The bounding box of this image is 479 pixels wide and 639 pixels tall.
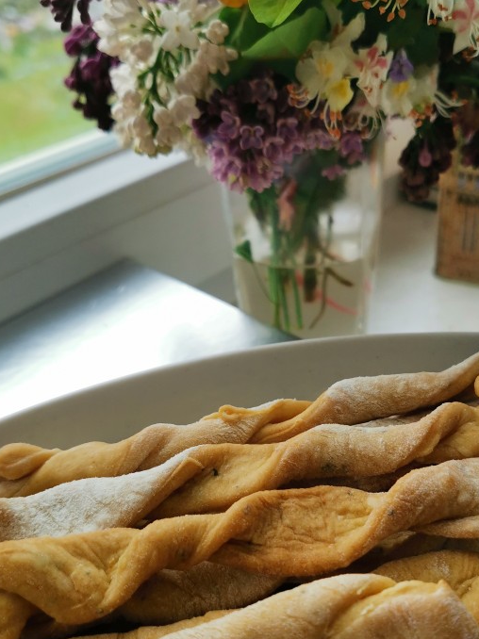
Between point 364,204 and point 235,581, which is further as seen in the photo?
point 364,204

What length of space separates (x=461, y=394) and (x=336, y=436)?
110 mm

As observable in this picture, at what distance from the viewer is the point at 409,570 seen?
1.26 feet

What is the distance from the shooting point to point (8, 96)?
0.92 meters

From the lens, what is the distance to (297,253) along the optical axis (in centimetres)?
68

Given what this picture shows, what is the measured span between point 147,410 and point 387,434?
0.65ft

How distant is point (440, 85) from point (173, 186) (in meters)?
0.38

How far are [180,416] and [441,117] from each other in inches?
11.1

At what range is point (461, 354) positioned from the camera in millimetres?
558

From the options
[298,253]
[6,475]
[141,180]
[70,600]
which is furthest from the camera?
[141,180]

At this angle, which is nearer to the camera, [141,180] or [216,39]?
[216,39]

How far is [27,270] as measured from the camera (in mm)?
798

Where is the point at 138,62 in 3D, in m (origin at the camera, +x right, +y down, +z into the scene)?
(-0.07, -0.17, 0.55)

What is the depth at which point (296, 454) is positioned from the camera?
427 millimetres

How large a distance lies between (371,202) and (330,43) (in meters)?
0.20

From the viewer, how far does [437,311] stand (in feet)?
2.76

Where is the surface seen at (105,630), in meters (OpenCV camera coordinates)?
(-0.07, 0.16, 0.40)

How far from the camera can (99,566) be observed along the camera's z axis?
15.2 inches

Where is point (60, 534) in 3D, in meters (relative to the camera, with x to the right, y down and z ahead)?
(-0.09, 0.11, 0.41)

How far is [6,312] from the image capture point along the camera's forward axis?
2.59 feet

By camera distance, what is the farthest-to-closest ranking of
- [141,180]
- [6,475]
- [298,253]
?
[141,180] > [298,253] > [6,475]

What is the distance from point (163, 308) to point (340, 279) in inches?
7.0

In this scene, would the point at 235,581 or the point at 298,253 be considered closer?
the point at 235,581
